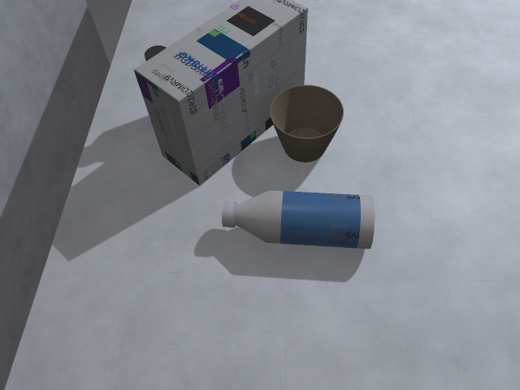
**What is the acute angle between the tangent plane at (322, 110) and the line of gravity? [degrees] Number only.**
14

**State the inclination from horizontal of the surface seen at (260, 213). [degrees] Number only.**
36

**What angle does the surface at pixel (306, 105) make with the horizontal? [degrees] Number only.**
76

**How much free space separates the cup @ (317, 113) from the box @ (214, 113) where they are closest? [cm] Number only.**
1.2

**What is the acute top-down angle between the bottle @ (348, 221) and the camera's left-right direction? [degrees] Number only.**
5

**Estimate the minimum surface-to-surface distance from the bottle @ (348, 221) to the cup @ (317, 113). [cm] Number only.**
6.3

